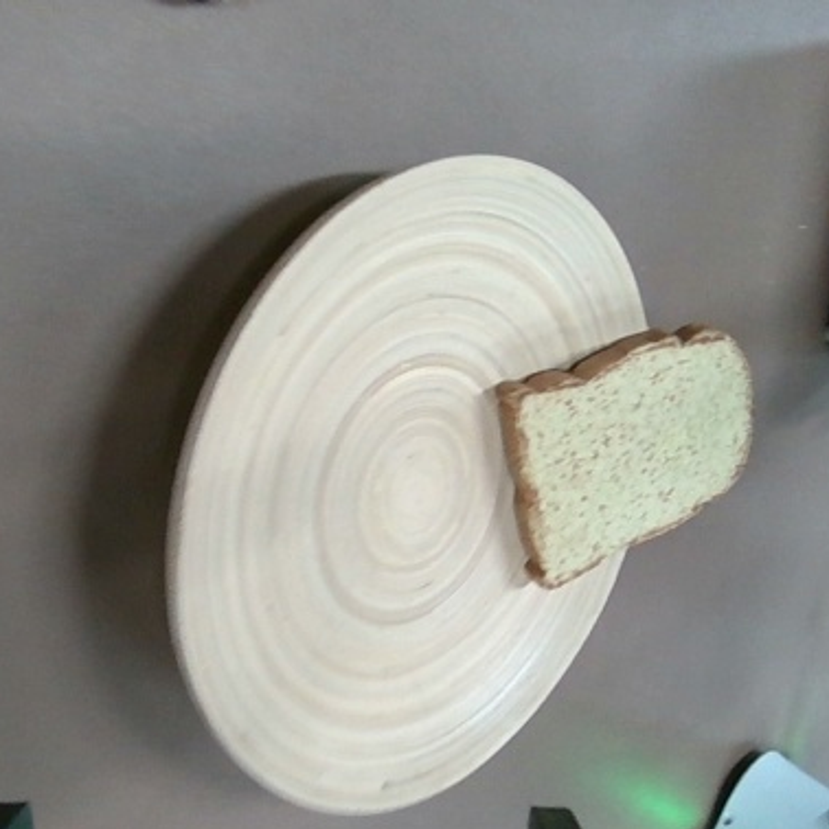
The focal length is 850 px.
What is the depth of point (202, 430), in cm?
29.1
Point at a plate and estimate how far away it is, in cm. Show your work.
Location: (347, 549)
Opposite edges: (367, 815), (433, 163)
Apparent size = sqrt((433 - 367)^2 + (815 - 163)^2) = 655 px
Real size: about 28.6 cm
Distance from the camera = focal length * real size / apparent size = 850 * 28.6 / 655 = 37.1 cm
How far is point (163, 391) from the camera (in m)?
0.322
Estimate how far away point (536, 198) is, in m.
0.364
